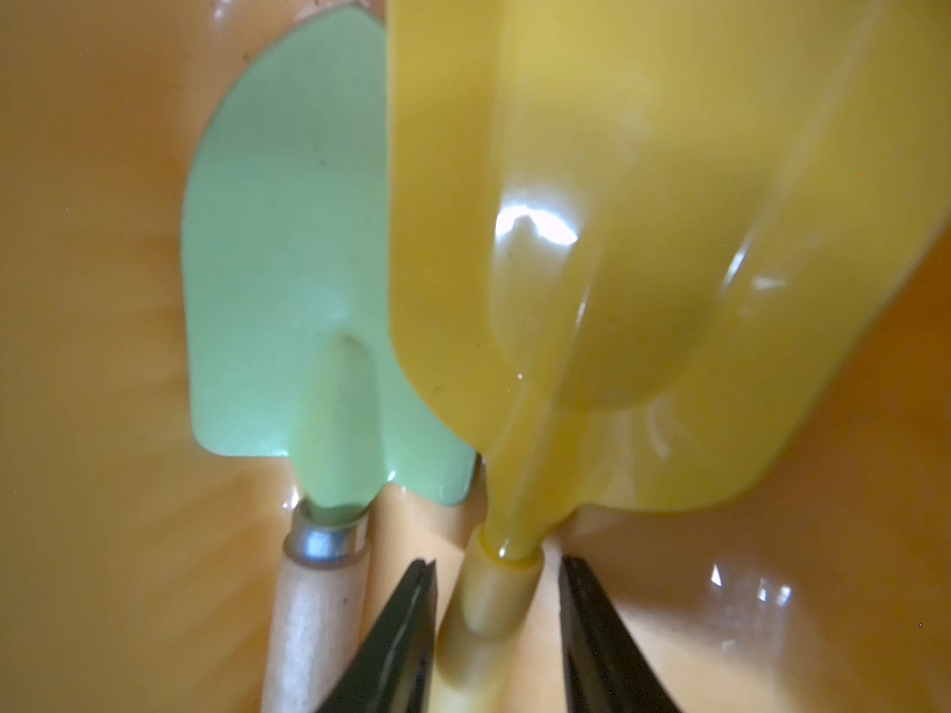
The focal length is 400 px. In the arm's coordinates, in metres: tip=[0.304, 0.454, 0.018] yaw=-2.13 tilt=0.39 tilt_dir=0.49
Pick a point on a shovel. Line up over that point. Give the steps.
Shovel: pixel (297, 382)
Going straight down, the gripper lands at: (486, 583)
Offset right in the picture ≈ -0.046 m
Offset up in the picture ≈ 0.042 m
Picture right, in the arm's axes = (cos(yaw), sin(yaw)) = (cos(-2.13), sin(-2.13)) = (-0.531, -0.848)
Picture up, in the arm's axes = (-sin(yaw), cos(yaw)) = (0.848, -0.531)
Move = offset right · picture right + offset up · picture up = -0.046 · (-0.531, -0.848) + 0.042 · (0.848, -0.531) = (0.060, 0.017) m
Target = tip + move = (0.304, 0.454) + (0.060, 0.017) = (0.364, 0.471) m
Distance to move = √(0.060² + 0.017²) = 0.062 m
Lined up already (within 0.02 m)? 0.062 ≥ 0.02, so no
